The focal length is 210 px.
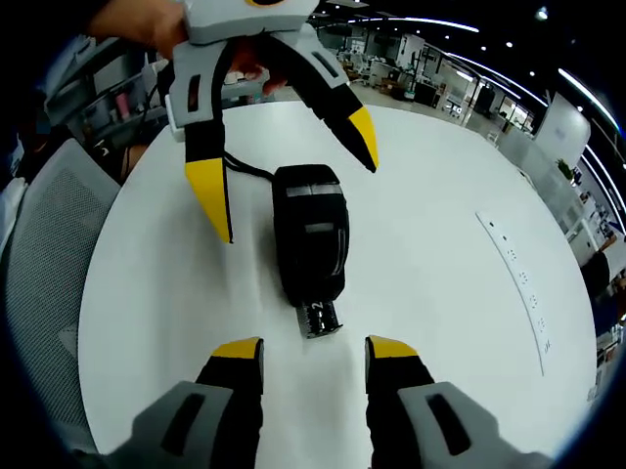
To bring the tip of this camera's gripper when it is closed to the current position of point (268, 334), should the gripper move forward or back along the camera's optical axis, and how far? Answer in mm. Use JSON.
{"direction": "forward", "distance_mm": 19}

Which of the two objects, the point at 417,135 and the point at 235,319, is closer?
the point at 235,319

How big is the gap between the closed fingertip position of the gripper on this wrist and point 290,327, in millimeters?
35

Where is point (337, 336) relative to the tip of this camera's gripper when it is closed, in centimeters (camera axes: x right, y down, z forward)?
(1.3, 1.2, 2.3)

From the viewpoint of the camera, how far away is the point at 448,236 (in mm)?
221

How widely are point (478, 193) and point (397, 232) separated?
246 millimetres

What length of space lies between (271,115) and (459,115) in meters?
5.641

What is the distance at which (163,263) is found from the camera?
16.7 cm

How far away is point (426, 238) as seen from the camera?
216 mm

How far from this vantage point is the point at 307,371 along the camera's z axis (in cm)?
13.1

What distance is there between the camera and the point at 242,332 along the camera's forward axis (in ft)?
0.468

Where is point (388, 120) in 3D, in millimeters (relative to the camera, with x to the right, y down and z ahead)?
(182, -304, 436)

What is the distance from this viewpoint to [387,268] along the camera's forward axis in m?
0.188

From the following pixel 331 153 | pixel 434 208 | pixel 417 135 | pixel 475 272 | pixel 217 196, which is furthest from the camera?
pixel 417 135

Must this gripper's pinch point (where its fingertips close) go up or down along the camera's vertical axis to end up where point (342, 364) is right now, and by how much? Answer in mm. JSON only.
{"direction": "down", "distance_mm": 32}

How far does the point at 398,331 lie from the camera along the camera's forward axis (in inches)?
6.02

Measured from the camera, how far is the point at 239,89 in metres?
0.709

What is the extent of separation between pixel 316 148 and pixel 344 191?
0.110 metres

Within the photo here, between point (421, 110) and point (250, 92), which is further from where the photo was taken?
point (421, 110)

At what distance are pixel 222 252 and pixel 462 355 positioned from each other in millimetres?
251

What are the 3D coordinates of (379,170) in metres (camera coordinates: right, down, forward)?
(0.092, -0.105, 0.284)

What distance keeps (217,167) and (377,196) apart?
198 millimetres

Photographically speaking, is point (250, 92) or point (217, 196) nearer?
point (217, 196)

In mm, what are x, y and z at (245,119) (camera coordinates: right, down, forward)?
(-151, -260, 369)

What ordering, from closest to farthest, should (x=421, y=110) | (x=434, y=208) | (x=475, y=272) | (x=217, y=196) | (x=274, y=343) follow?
1. (x=217, y=196)
2. (x=274, y=343)
3. (x=475, y=272)
4. (x=434, y=208)
5. (x=421, y=110)

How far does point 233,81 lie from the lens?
75.5 centimetres

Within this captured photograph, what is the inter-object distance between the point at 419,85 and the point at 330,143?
192.90 inches
